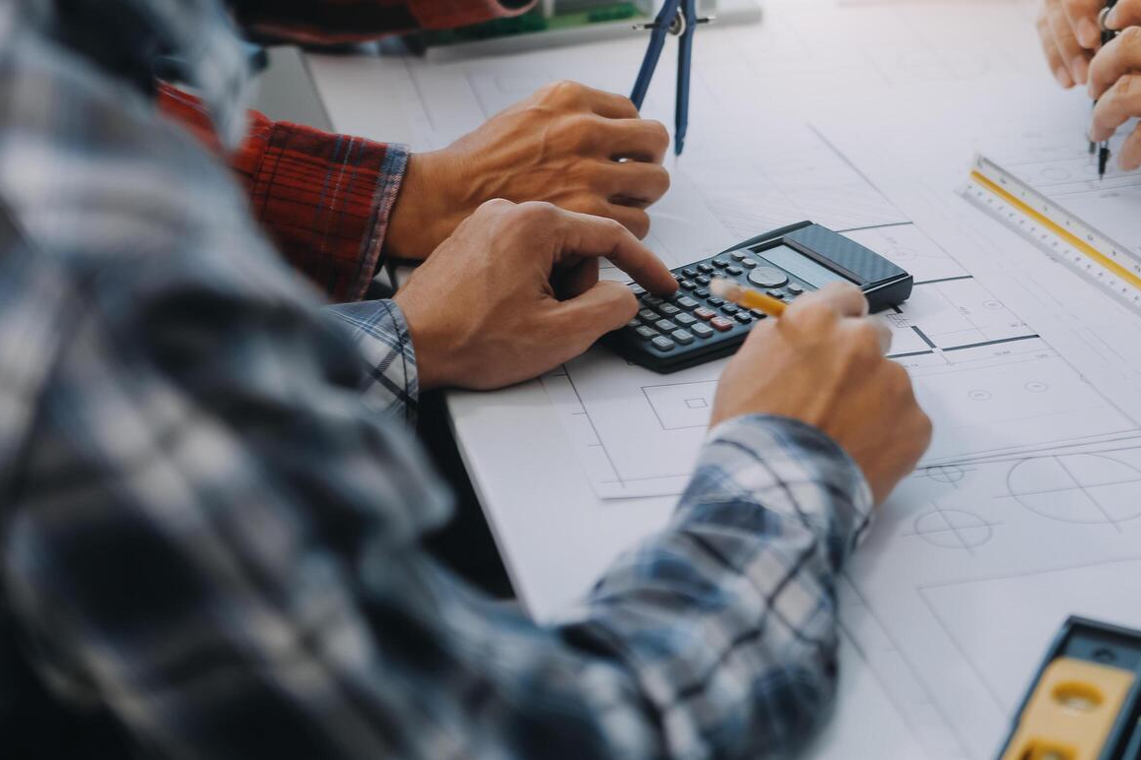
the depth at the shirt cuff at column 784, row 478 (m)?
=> 0.879 metres
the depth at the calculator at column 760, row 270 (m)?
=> 1.083 metres
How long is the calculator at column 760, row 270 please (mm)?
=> 149 millimetres
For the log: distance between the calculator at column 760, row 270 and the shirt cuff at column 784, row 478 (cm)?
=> 22.2 centimetres
